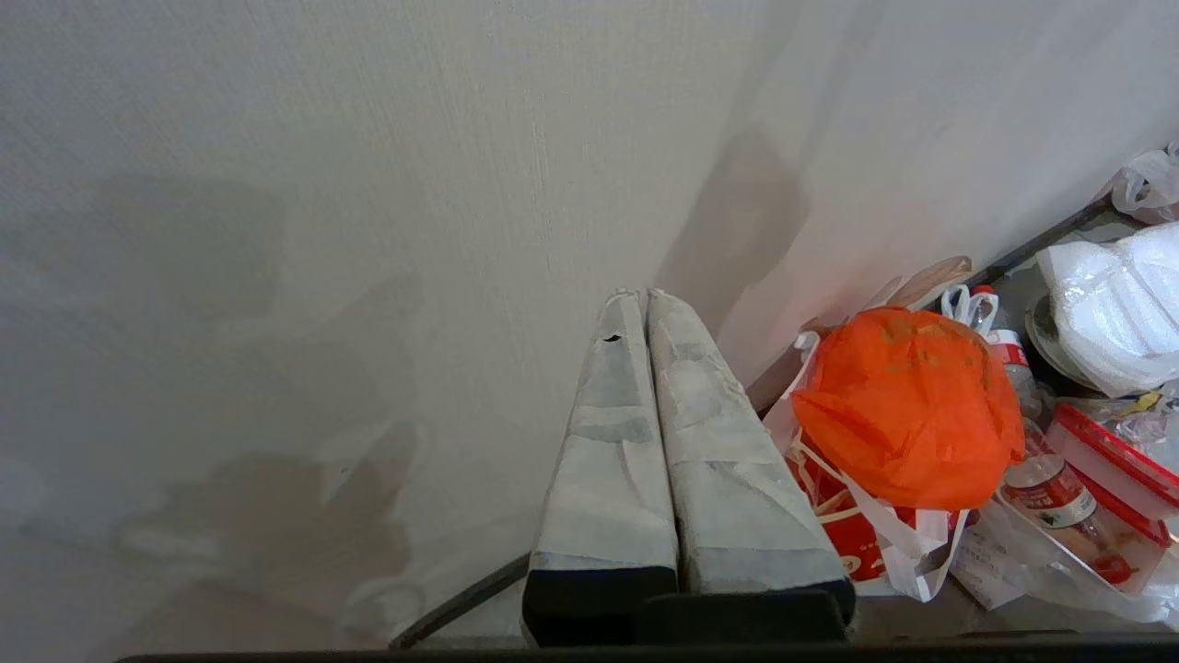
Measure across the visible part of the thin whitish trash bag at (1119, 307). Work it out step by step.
Physical size ≈ 19.5 cm
Edges: (1108, 245), (1136, 391)
Apparent size = √((1136 - 1108)² + (391 - 245)²) = 149 px
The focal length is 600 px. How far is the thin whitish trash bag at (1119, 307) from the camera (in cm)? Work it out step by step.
Distance from the camera = focal length × physical size / apparent size = 600 × 19.5 / 149 = 78.5 cm
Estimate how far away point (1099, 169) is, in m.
0.82
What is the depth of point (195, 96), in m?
0.17
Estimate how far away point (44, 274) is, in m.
0.19
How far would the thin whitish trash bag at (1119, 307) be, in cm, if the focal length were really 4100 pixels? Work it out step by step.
Distance from the camera = focal length × physical size / apparent size = 4100 × 19.5 / 149 = 536.6 cm
